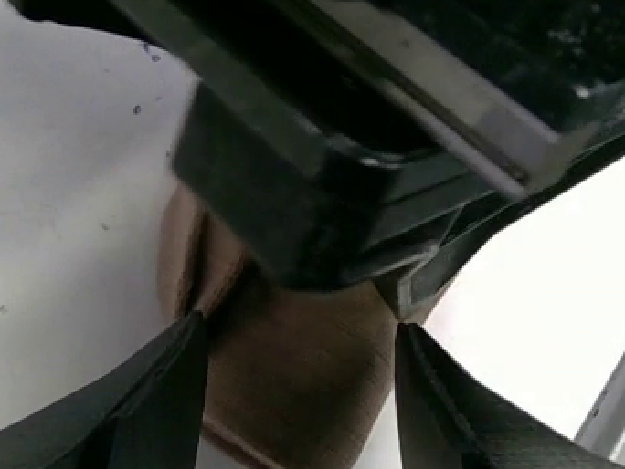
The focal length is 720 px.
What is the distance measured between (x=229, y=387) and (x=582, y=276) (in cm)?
15.0

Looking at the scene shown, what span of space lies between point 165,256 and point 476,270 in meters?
0.103

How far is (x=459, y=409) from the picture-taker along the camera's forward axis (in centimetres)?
9.5

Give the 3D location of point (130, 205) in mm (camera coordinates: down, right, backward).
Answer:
(-7, -44, -176)

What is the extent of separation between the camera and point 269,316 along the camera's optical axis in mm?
153

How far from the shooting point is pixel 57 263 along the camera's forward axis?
0.167 m

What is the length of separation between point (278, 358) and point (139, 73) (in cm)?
8.2

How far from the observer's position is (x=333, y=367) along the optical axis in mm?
150

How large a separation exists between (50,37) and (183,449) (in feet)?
0.348

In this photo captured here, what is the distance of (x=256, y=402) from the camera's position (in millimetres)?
150

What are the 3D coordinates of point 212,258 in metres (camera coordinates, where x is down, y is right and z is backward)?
(0.005, -0.022, -0.157)

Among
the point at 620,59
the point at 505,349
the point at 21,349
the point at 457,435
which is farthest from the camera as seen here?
the point at 505,349

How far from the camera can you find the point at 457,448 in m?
0.081

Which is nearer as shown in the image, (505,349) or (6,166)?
(6,166)

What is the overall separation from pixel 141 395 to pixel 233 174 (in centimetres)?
4.8

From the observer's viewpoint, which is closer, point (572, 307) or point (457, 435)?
point (457, 435)

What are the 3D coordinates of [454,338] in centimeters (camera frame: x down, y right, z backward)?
(3.2, 4.4, -21.9)

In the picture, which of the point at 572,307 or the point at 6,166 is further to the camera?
the point at 572,307

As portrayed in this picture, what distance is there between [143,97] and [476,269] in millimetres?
114

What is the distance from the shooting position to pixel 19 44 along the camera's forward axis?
16.9 centimetres

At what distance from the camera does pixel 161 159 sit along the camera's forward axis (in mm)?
182

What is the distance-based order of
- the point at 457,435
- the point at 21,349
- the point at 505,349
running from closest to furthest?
the point at 457,435
the point at 21,349
the point at 505,349

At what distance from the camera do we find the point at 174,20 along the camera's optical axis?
0.208 feet
